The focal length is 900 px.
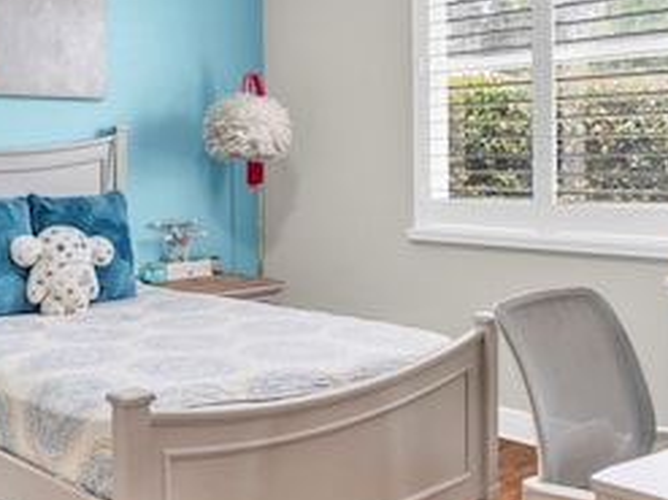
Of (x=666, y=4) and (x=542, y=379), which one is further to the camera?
(x=666, y=4)

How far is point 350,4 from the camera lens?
4.48 meters

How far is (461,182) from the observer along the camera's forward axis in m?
4.15

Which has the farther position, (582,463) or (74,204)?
(74,204)

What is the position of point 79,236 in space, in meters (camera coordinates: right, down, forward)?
(-0.97, -0.05, 3.36)

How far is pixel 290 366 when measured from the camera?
8.36 feet

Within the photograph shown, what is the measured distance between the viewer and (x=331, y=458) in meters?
2.40

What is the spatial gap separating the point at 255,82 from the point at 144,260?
108 centimetres

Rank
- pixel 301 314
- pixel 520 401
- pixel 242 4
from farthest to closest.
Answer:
1. pixel 242 4
2. pixel 520 401
3. pixel 301 314

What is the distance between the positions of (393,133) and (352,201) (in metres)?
0.41

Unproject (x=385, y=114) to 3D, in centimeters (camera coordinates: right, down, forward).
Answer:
(24, -66, 438)

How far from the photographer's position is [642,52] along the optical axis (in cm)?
354

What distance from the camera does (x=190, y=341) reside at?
9.32 feet

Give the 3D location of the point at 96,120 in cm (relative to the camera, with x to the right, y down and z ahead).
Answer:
(-114, -62, 415)

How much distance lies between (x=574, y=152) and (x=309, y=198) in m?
1.48

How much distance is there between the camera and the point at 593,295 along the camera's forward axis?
209cm

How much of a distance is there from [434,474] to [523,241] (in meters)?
1.44

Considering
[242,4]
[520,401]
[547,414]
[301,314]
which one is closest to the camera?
[547,414]

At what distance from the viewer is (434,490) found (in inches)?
108

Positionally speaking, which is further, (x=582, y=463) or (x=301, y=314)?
(x=301, y=314)

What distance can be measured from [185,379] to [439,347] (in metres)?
0.86

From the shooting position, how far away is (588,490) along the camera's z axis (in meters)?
1.89

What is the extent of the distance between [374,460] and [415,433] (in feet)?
0.59
